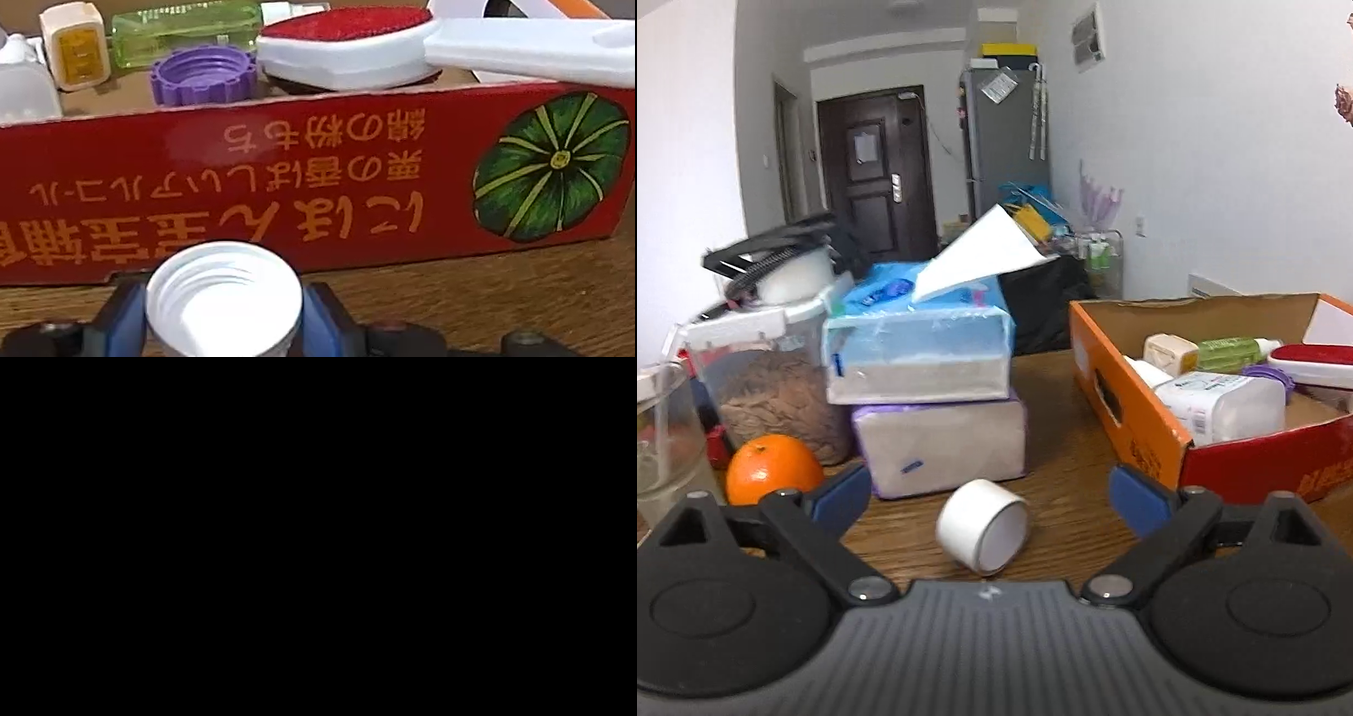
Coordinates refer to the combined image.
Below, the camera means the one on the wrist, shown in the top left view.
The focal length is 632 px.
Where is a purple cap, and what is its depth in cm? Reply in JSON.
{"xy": [205, 80], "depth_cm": 30.8}
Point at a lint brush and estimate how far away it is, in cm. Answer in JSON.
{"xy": [392, 47], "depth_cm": 23.3}
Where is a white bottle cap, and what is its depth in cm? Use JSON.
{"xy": [222, 317], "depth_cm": 14.1}
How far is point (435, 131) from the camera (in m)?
0.178
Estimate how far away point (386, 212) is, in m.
0.196
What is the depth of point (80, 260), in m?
0.210
